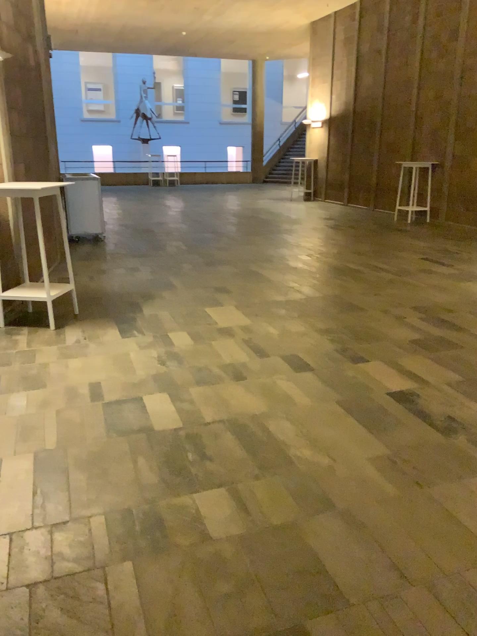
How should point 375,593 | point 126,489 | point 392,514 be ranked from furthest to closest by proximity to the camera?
point 126,489, point 392,514, point 375,593

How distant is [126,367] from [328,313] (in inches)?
78.5

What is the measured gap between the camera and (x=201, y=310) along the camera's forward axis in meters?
4.85

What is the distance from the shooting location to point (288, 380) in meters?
3.50

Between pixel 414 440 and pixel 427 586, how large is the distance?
3.28ft

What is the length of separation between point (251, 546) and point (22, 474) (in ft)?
3.79

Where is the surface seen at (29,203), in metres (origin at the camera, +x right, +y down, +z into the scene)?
(-1.82, -0.94, 4.61)

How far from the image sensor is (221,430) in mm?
2891

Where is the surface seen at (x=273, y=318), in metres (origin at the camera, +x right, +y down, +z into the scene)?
(0.32, 0.06, 4.68)

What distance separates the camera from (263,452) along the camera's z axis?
8.80 ft

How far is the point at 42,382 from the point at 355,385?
204 centimetres

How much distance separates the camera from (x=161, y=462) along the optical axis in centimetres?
259

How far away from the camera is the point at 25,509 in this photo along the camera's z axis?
2.24 meters

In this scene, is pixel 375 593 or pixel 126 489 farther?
pixel 126 489

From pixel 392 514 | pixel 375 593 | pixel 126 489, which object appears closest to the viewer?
pixel 375 593

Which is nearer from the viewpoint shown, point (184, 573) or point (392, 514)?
point (184, 573)

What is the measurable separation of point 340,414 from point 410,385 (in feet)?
2.20

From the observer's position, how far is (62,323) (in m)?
4.55

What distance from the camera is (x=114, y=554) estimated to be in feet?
6.59

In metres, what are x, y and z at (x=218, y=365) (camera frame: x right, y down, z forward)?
(-0.13, 0.38, 3.73)

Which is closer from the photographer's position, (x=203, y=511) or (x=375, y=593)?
(x=375, y=593)

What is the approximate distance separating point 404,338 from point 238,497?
2434mm

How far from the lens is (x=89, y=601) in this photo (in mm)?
1802
